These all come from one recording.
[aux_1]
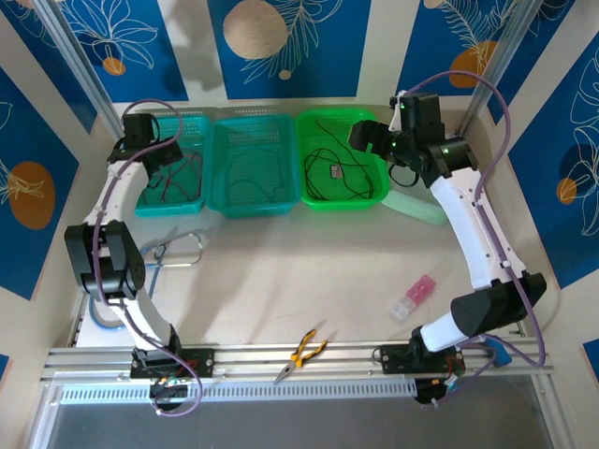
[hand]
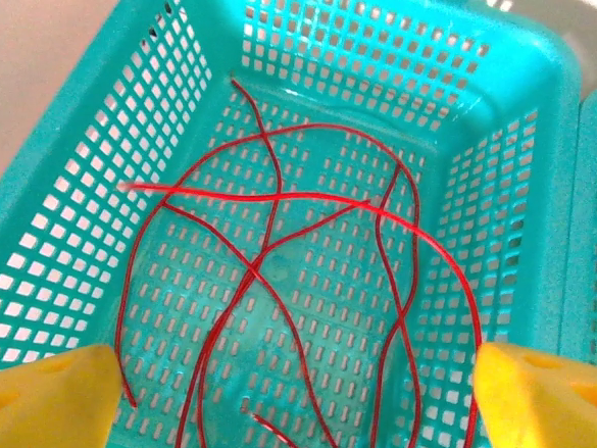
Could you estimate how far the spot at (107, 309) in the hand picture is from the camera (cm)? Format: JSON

{"value_cm": 25.9}

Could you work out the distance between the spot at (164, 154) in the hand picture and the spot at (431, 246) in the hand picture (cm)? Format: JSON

{"value_cm": 20.1}

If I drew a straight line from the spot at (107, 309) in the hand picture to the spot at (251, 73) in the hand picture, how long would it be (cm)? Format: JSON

{"value_cm": 20.7}

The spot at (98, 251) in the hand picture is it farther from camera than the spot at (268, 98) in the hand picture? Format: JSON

{"value": false}

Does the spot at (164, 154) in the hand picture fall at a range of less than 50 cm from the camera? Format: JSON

{"value": true}

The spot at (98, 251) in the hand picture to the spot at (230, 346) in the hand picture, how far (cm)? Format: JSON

{"value_cm": 10.2}

